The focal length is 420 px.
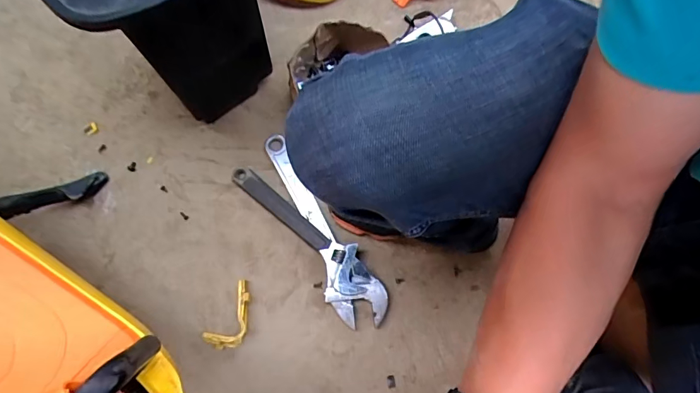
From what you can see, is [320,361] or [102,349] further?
[320,361]

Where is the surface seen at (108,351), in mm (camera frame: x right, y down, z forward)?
(-249, 160, 434)

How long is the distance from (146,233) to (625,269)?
2.201ft

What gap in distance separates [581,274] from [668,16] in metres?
0.155

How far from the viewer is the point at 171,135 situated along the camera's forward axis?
75.9 cm

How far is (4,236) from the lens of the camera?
47.1cm

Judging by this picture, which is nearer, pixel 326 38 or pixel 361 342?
pixel 361 342

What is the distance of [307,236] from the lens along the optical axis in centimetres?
67.6

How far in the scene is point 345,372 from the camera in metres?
0.635

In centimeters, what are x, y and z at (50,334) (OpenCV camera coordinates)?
(-31.0, 14.3, 43.8)

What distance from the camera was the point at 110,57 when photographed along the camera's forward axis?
2.648 ft

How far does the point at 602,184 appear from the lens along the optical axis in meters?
0.262

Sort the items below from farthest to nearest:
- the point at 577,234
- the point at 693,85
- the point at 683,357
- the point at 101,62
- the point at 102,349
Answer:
the point at 101,62
the point at 102,349
the point at 683,357
the point at 577,234
the point at 693,85

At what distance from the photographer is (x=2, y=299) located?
1.450 ft

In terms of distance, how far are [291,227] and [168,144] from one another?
0.277 m

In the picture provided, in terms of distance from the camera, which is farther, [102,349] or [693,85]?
[102,349]

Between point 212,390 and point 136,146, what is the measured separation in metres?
0.435

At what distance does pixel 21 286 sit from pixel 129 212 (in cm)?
26.5

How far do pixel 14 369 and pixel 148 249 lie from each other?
0.287 m

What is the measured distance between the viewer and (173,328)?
656 mm

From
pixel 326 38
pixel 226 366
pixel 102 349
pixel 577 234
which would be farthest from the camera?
pixel 326 38

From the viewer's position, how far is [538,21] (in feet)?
0.957

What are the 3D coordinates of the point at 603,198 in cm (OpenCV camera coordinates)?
(16.3, 0.1, 26.7)
